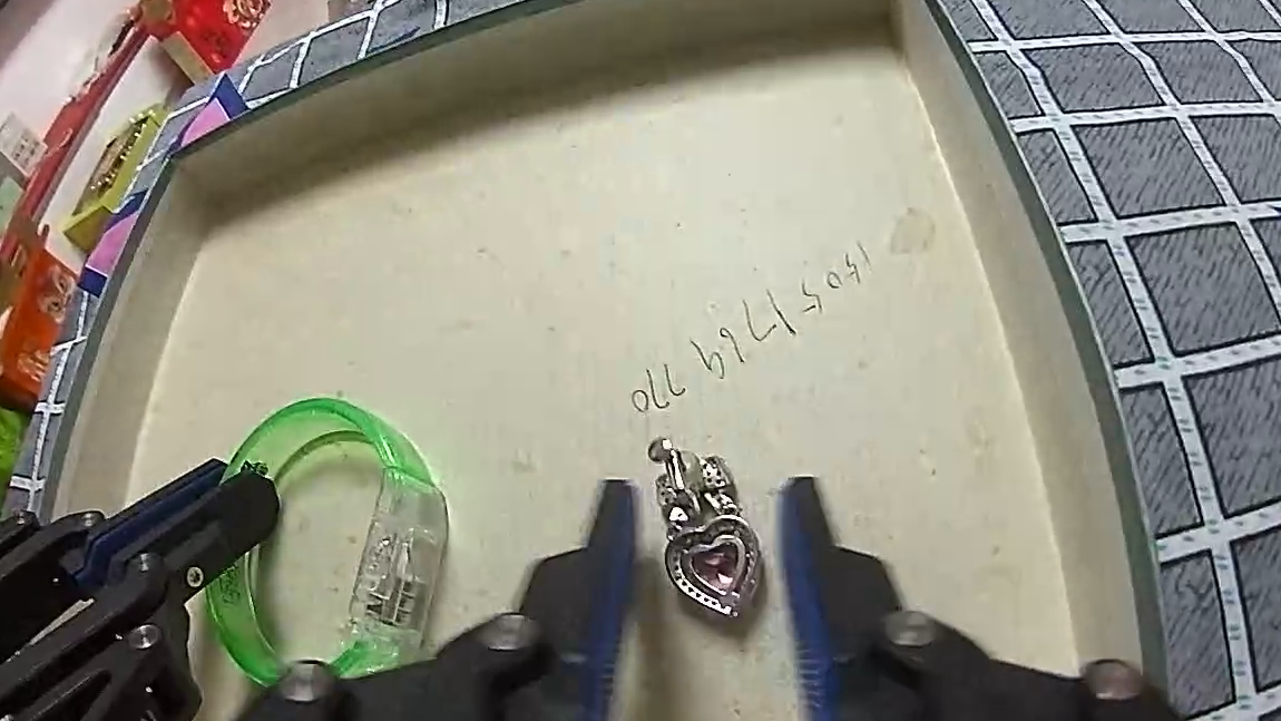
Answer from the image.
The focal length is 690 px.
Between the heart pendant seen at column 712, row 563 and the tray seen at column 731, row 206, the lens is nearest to the heart pendant.
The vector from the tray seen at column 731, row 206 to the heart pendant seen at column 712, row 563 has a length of 90 mm.
